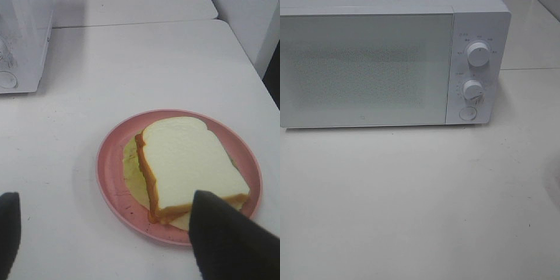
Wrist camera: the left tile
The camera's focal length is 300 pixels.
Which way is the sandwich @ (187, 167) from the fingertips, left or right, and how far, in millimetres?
104mm right.
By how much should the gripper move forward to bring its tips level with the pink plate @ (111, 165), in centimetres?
28.1cm.
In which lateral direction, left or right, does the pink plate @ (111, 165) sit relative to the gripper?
Right.
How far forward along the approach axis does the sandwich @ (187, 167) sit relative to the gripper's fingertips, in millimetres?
225mm.
